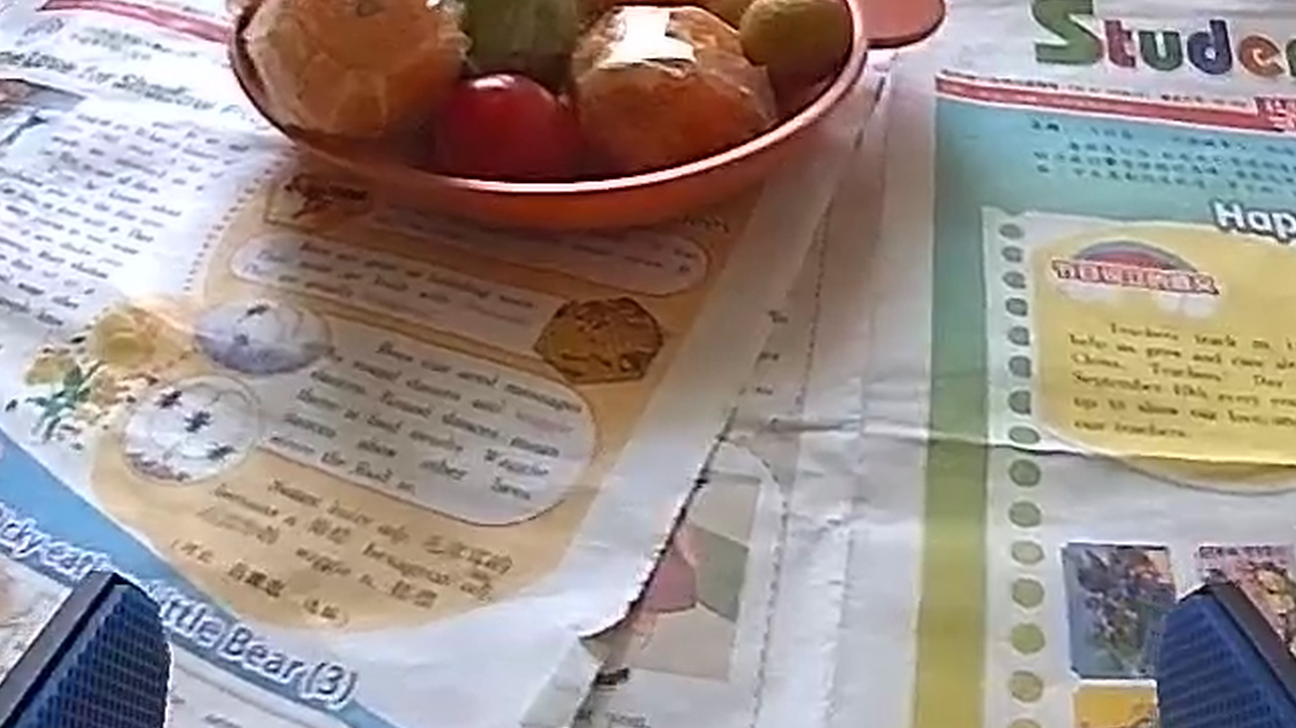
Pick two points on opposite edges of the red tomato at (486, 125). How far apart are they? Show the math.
Actual span ≈ 3.0 cm
Edges: (434, 122), (579, 132)
Span in the image = sqrt((579 - 434)^2 + (132 - 122)^2) = 145 px
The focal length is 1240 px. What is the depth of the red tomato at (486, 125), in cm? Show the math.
Depth = focal length * actual span / span in the image = 1240 * 3.0 / 145 = 25.7 cm
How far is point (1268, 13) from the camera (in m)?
0.309
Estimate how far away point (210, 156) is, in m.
0.291
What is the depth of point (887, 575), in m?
0.192
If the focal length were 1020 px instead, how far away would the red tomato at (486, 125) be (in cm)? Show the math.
Depth = focal length * actual span / span in the image = 1020 * 3.0 / 145 = 21.1 cm
